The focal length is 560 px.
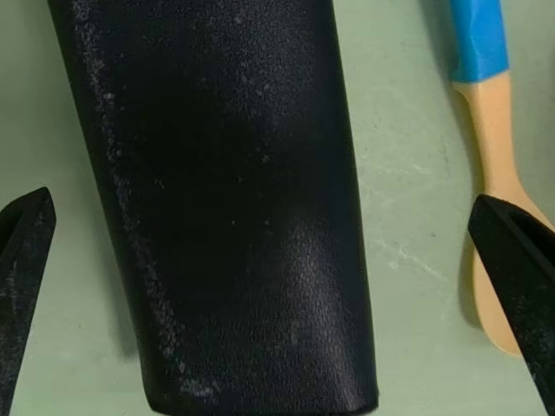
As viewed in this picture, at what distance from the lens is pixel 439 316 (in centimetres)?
21.3

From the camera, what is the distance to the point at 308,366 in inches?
6.28

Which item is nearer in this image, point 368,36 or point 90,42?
point 90,42

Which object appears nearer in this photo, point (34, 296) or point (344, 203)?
point (34, 296)

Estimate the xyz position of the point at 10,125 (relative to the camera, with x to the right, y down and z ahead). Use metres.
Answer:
(-0.080, -0.025, 0.161)

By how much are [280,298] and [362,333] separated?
0.03 metres

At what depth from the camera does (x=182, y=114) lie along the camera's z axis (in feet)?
0.46

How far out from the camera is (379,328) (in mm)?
208

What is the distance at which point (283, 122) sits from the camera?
0.14 metres

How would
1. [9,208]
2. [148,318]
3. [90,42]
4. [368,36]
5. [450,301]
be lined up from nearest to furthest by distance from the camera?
[9,208]
[90,42]
[148,318]
[368,36]
[450,301]

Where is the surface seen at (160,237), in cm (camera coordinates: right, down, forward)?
(-3.1, 0.8, 14.7)

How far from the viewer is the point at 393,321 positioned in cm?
20.9

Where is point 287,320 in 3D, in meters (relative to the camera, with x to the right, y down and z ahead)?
(0.003, 0.031, 0.156)

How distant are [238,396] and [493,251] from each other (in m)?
0.08

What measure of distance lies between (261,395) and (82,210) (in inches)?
3.11

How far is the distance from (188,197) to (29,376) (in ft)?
0.30

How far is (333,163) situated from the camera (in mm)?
152

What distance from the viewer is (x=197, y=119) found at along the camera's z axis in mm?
140

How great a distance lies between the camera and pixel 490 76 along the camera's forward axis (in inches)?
7.13

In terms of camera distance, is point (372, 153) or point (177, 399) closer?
point (177, 399)

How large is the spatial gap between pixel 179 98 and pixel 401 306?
0.12m

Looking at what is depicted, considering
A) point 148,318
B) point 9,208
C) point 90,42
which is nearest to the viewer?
point 9,208
